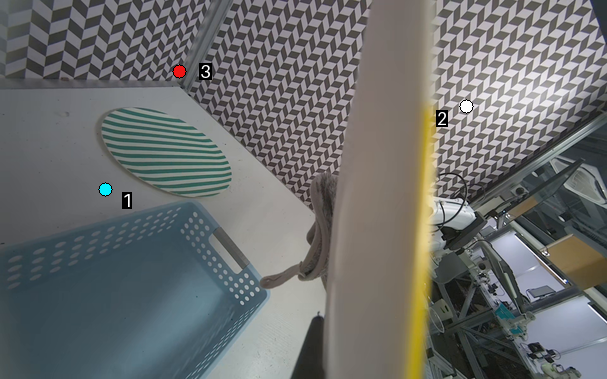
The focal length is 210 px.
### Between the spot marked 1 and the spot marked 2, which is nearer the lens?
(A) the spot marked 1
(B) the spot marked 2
(A)

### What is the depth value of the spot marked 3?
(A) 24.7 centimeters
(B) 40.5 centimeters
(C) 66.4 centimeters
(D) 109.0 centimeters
(C)

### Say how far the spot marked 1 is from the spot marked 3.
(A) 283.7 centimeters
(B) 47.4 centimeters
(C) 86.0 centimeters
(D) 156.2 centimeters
(B)

